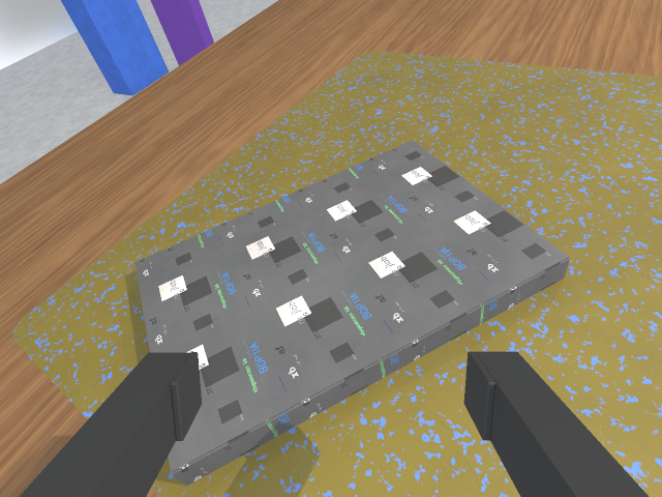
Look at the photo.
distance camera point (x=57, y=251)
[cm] about 37.1 centimeters
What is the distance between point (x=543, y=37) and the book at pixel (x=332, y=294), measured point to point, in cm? about 42.0 centimeters
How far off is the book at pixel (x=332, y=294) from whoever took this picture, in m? about 0.257 meters
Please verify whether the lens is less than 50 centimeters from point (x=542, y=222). yep
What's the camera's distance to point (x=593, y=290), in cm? about 24.7 centimeters
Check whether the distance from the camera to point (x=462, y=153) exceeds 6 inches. yep
